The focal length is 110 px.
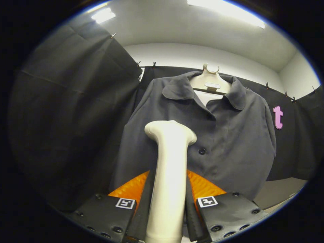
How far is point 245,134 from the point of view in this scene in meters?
0.230

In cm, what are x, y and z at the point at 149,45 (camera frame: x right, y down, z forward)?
(-26.4, -177.0, 171.1)

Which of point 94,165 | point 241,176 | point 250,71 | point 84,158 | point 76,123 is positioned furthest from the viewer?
point 250,71

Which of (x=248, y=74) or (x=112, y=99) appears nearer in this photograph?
(x=112, y=99)

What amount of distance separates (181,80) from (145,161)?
285 millimetres

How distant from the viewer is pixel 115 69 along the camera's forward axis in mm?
835

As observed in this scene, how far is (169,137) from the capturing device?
14.5 centimetres

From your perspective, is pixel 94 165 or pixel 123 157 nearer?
pixel 123 157

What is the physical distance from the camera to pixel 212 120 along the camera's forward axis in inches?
10.13

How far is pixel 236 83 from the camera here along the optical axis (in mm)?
261

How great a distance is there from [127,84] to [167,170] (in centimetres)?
118.2

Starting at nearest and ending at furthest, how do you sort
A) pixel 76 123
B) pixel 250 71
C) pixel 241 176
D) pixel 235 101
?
pixel 241 176 → pixel 235 101 → pixel 76 123 → pixel 250 71

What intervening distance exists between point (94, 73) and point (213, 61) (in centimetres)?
175.9

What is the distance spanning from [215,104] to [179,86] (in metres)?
0.123

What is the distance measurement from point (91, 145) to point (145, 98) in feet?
2.229

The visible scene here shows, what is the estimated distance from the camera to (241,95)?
0.252 meters

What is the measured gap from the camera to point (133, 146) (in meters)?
0.269

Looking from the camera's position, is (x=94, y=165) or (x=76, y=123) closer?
(x=76, y=123)

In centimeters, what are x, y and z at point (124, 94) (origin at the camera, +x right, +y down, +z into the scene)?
(-38.5, -30.9, 104.6)

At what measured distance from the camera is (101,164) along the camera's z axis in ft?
2.674

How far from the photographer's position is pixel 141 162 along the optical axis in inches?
10.15

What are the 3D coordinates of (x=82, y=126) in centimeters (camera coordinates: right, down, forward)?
(-52.9, 3.0, 59.6)

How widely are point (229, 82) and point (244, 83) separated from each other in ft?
3.025
